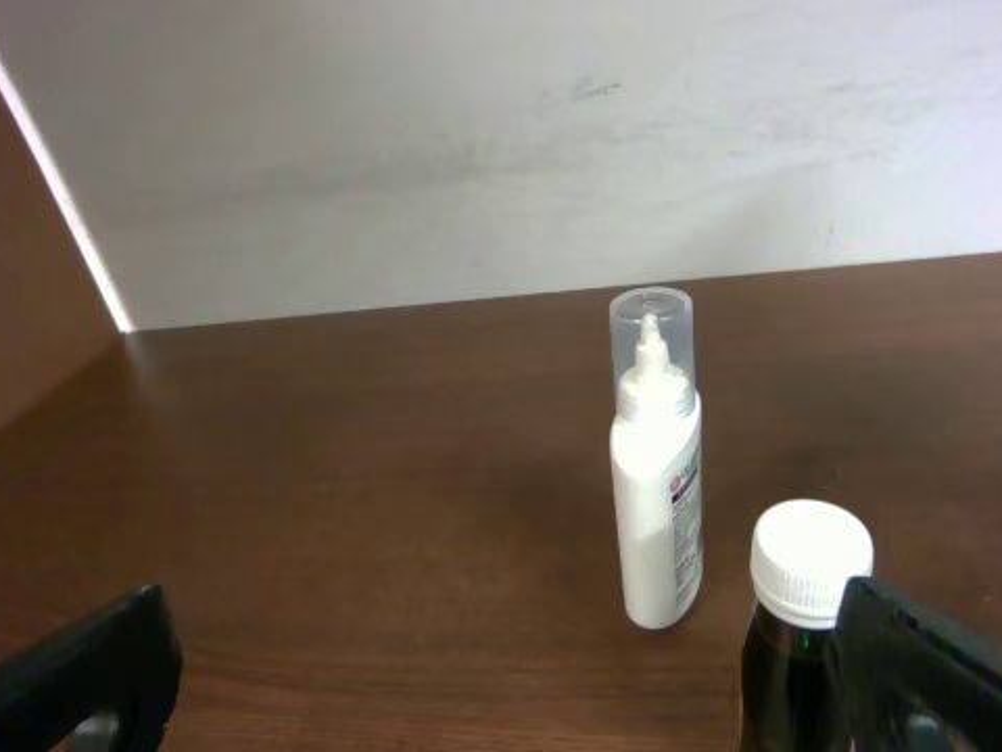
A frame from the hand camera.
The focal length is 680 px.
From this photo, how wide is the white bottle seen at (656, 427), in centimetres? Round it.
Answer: ~3 cm.
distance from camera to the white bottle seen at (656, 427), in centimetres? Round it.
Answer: ~25 cm.
